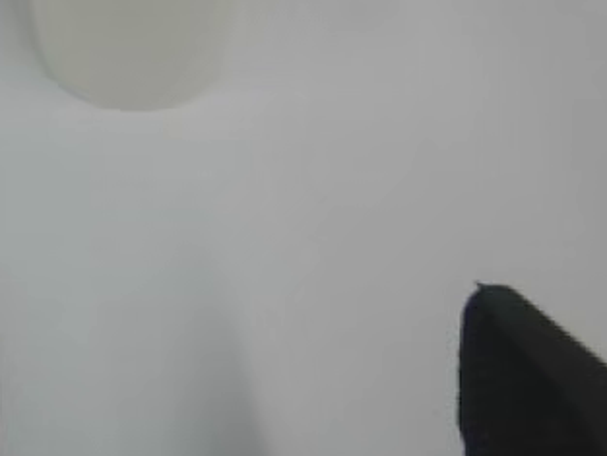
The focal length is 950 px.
<question>Work out how far the surface at (433,427) is from the surface at (549,115). Use mm.</question>
<answer>110 millimeters</answer>
<question>How much distance separates the camera from the surface at (412,326), in mm?</question>
<answer>225 millimeters</answer>
<question>closer one? the surface at (582,8) / the surface at (212,191)</question>
<answer>The surface at (212,191)</answer>
<question>Which is the closer of the two, the surface at (433,427) or the surface at (549,115)?</question>
<answer>The surface at (433,427)</answer>
<question>For this image, determine the depth of the surface at (187,418). Use mm.</question>
<answer>201 millimeters</answer>
<question>How much distance separates the camera from the surface at (0,363), in mm?</question>
<answer>200 millimeters</answer>
